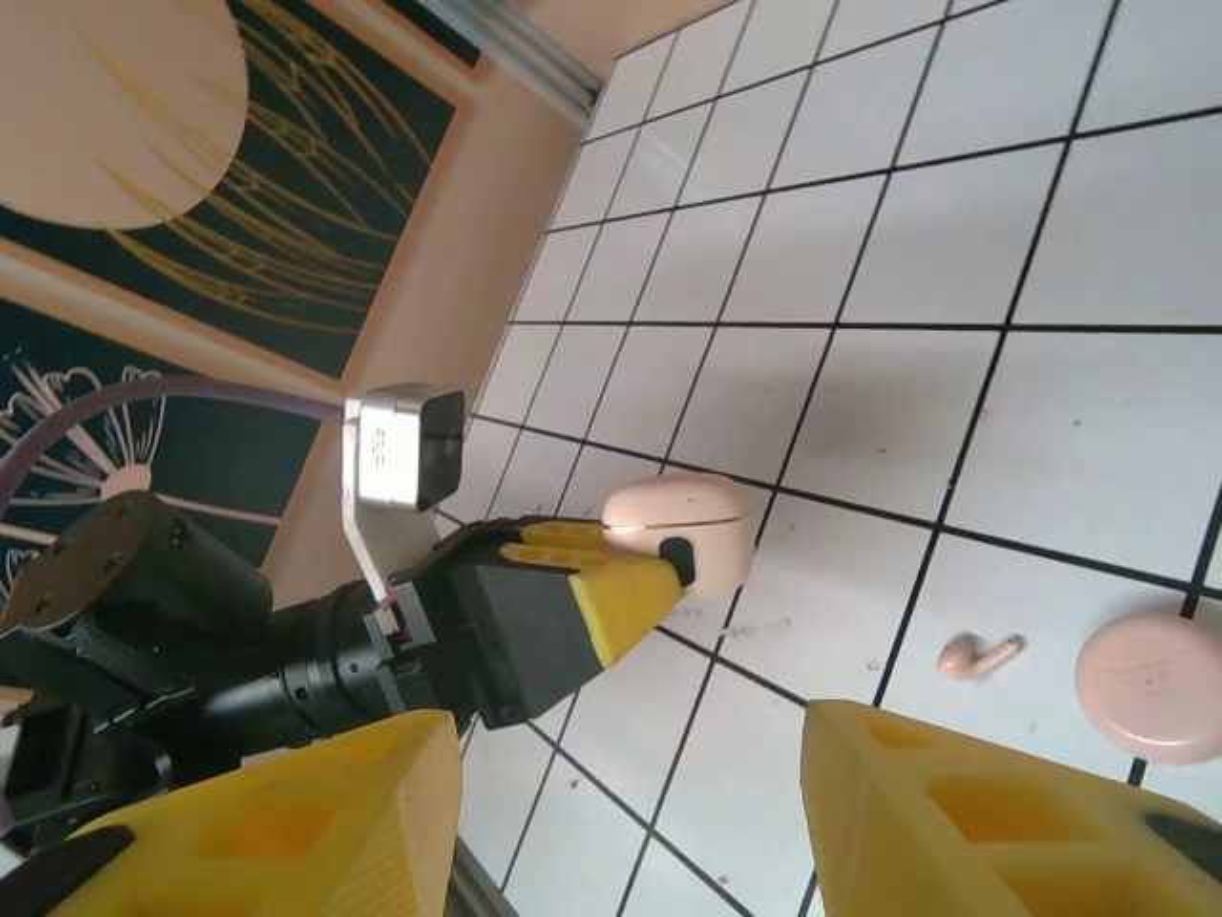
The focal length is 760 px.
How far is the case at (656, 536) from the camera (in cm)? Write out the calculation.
True span ≈ 5.2 cm
Edges: (604, 536), (753, 536)
Span in pixels = 753 − 604 = 149 px
Depth = focal length × true span / span in pixels = 760 × 5.2 / 149 = 26.5 cm
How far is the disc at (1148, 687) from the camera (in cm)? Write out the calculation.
True span ≈ 5.0 cm
Edges: (1148, 610), (1148, 761)
Span in pixels = 761 − 610 = 151 px
Depth = focal length × true span / span in pixels = 760 × 5.0 / 151 = 25.2 cm
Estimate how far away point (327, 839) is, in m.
0.062
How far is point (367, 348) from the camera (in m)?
0.761
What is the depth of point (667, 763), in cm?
41.8
